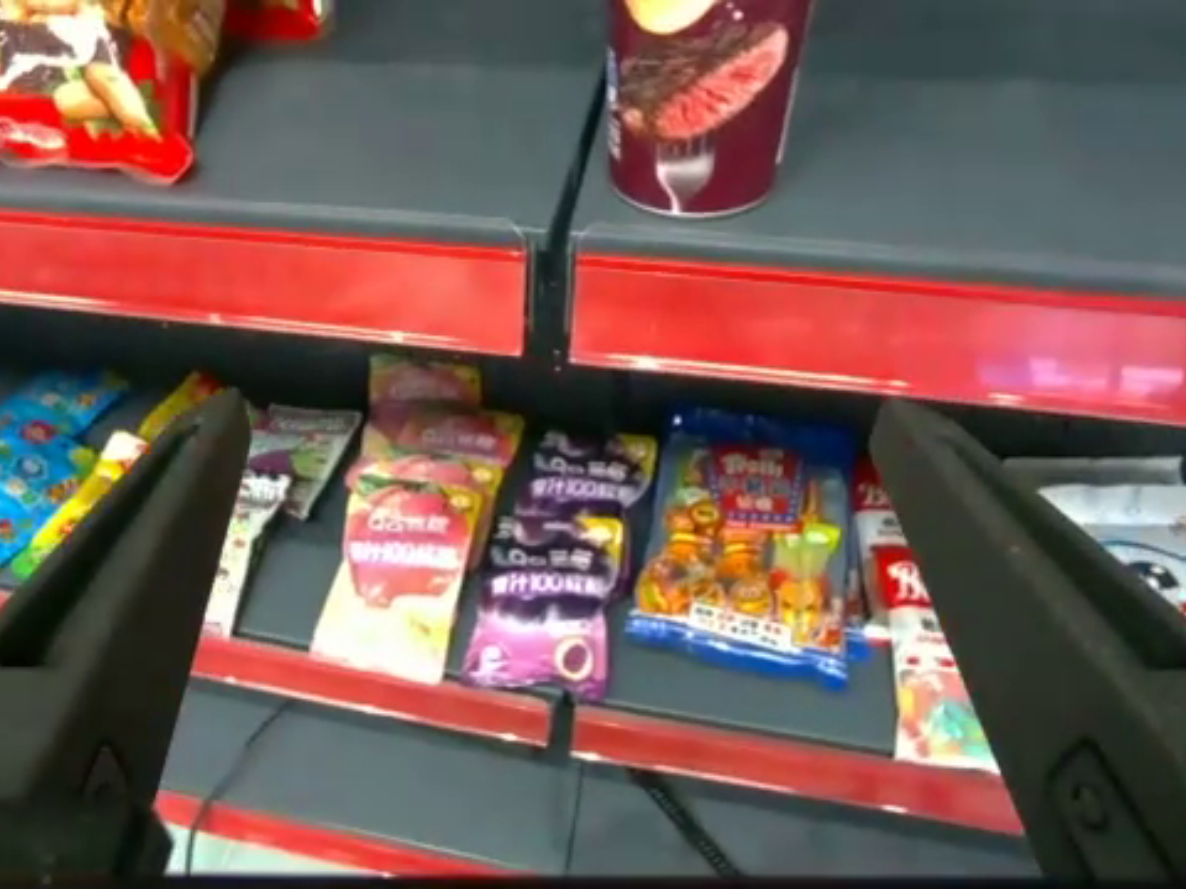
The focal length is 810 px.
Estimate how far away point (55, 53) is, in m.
0.346
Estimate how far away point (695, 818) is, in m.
0.898
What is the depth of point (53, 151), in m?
0.359
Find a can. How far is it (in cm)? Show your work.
Pixel: (700, 53)
Edges: (609, 108), (789, 108)
Apparent size = 789 − 609 = 180 px
True size ≈ 6.1 cm
Depth = focal length × true size ÷ apparent size = 810 × 6.1 ÷ 180 = 27.4 cm
